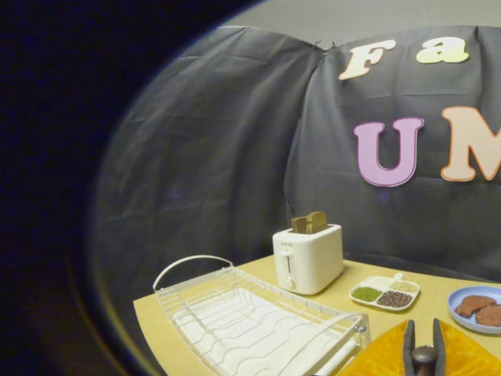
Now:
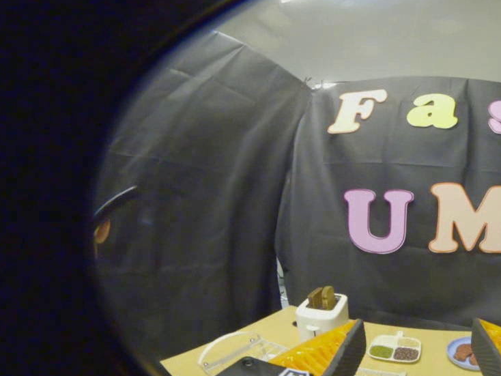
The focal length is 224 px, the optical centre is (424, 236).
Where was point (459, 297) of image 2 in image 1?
[478, 239]
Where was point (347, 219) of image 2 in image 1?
[357, 153]
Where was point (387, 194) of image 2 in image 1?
[396, 123]
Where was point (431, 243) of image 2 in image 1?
[444, 170]
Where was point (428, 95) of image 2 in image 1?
[437, 38]
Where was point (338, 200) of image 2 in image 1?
[349, 137]
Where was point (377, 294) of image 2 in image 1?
[387, 235]
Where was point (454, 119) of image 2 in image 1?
[465, 55]
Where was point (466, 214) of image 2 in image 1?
[484, 138]
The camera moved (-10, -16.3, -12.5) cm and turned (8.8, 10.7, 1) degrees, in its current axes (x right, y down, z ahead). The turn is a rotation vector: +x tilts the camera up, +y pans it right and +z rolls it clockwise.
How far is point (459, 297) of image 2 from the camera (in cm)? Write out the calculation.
In image 1: (478, 239)
Lens distortion: too large to triangulate
Estimated depth ≈ 88.2 cm
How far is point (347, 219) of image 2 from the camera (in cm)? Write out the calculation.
In image 1: (357, 153)
Lens distortion: too large to triangulate
Estimated depth ≈ 91.5 cm
